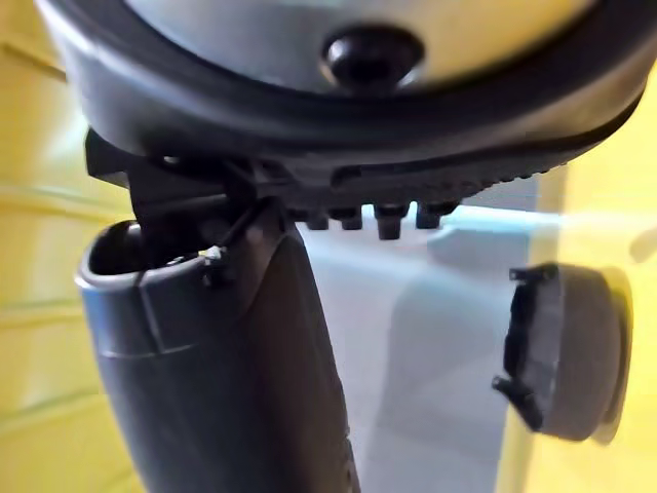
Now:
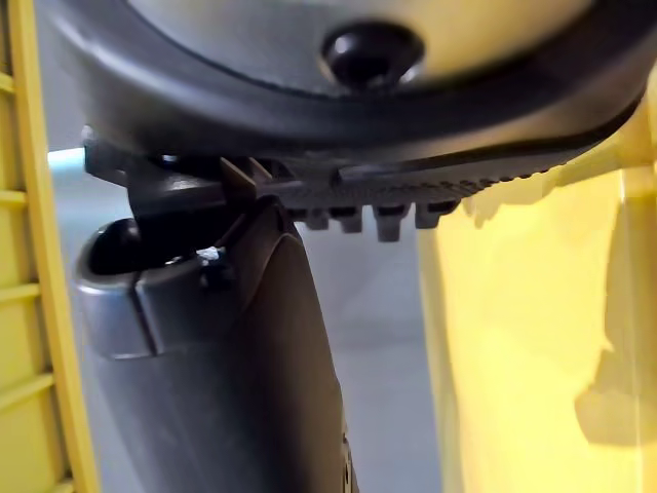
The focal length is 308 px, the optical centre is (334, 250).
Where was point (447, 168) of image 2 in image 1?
on the gripper
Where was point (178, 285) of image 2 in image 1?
on the gripper
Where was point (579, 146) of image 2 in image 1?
on the gripper
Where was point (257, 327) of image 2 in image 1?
on the gripper
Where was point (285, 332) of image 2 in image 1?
on the gripper
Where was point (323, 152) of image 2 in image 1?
on the gripper
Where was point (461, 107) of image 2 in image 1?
on the gripper
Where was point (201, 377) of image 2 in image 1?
moved
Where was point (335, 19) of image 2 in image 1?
on the gripper
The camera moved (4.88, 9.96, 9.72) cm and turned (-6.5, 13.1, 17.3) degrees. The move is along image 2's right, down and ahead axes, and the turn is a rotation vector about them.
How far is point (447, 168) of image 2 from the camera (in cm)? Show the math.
Same point in image 1: it moves with the camera, so can't triangulate
Estimated depth ≈ 6.9 cm
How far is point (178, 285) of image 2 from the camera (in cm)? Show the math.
Same point in image 1: it moves with the camera, so can't triangulate
Estimated depth ≈ 5.3 cm
